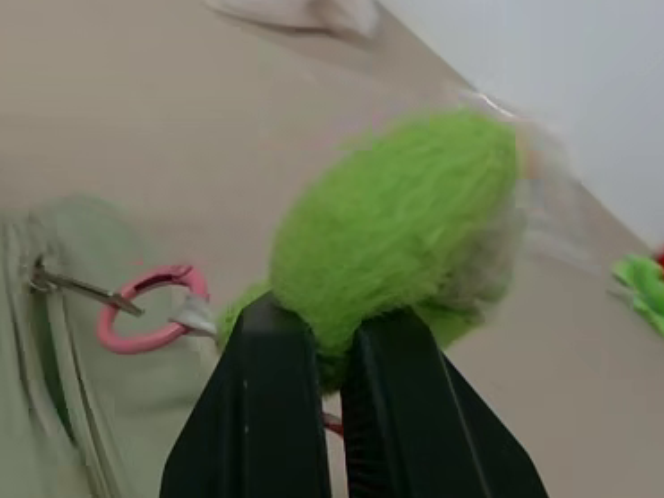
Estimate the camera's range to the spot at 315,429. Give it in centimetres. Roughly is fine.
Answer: approx. 7 centimetres
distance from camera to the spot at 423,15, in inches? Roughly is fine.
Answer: approx. 31 inches
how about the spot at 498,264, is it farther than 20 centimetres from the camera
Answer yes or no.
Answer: no
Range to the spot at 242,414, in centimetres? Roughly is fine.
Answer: approx. 7 centimetres
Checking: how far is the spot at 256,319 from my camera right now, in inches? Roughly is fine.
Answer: approx. 3 inches
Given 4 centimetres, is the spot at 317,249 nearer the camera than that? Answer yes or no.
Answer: no
